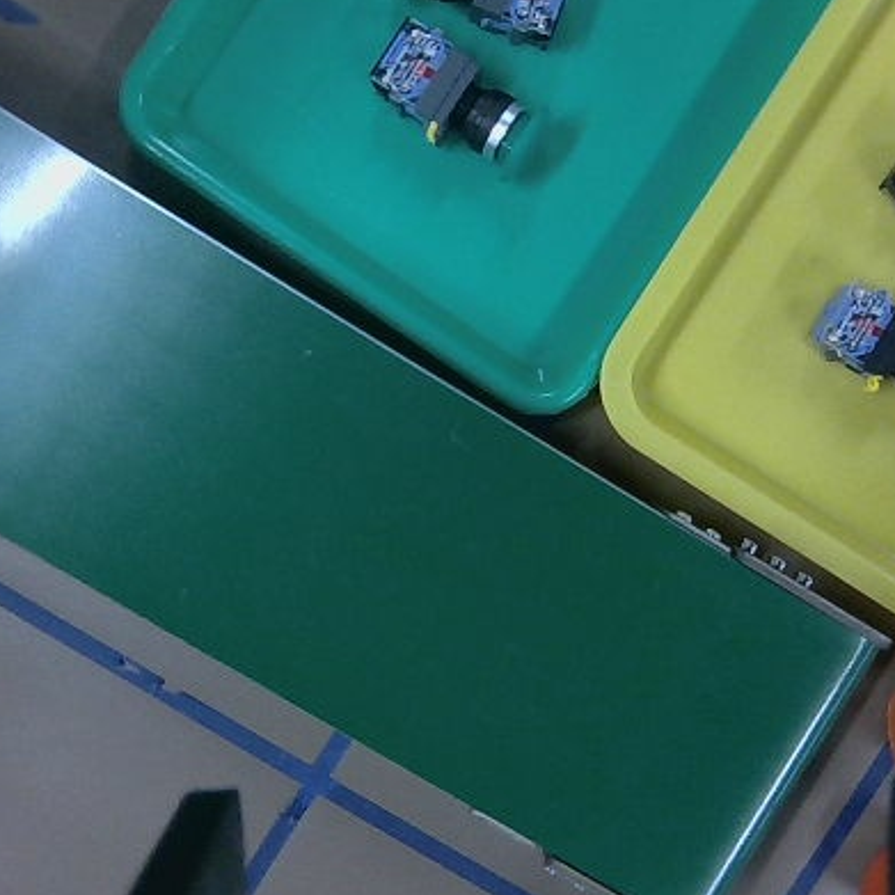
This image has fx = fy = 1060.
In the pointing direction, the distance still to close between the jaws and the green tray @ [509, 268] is 36.1 cm.
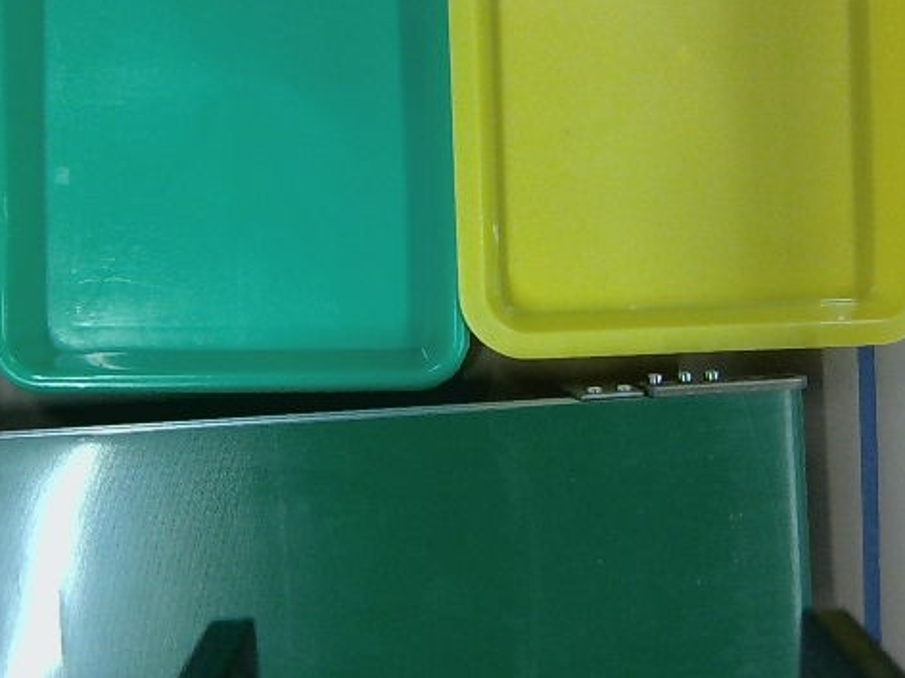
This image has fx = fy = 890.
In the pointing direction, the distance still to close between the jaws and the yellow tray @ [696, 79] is 35.9 cm.
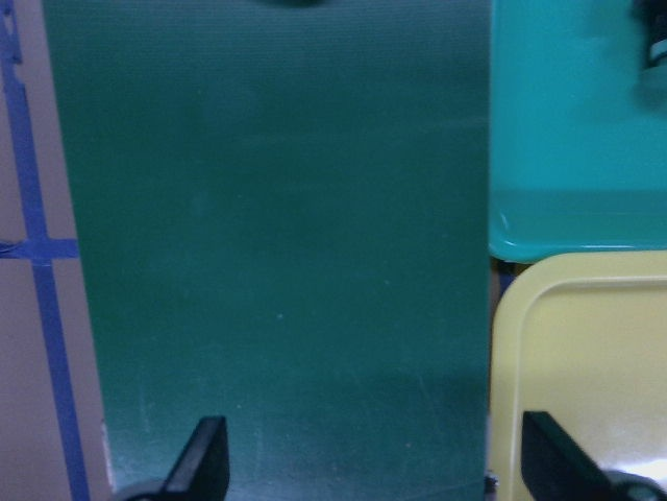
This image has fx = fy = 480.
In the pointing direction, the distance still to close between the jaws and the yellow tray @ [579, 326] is 10.6 cm.
